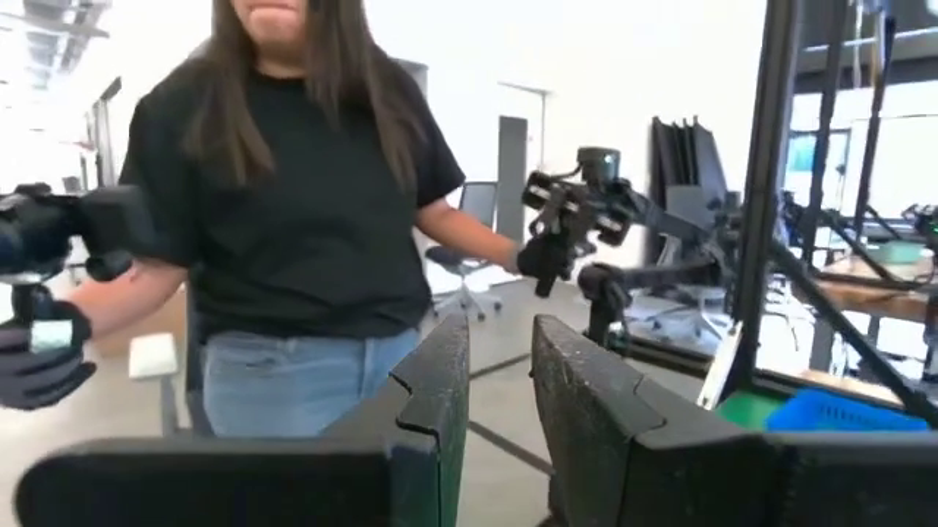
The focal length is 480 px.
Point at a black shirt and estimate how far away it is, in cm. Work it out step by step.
Pixel: (295, 248)
Edges: (293, 81), (293, 335)
Apparent size = 335 − 81 = 254 px
True size ≈ 35.2 cm
Distance = focal length × true size ÷ apparent size = 480 × 35.2 ÷ 254 = 66.5 cm
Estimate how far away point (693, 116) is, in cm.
438.5
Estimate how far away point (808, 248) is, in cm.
203.5
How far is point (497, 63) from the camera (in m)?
4.719
